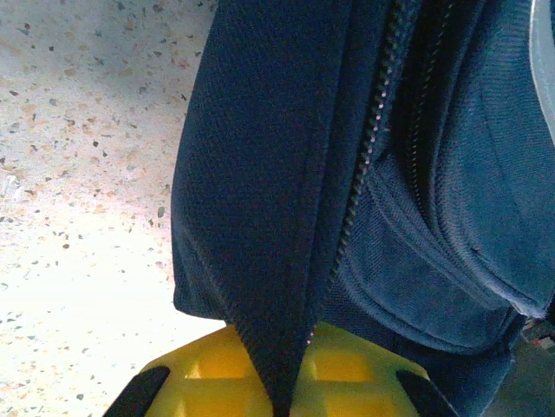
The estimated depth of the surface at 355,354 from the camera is 69 mm.
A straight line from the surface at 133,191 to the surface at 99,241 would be 27 mm long.
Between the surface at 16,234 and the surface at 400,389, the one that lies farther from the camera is the surface at 16,234.
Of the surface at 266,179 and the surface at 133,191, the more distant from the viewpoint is the surface at 133,191.
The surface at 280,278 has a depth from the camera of 75 mm.
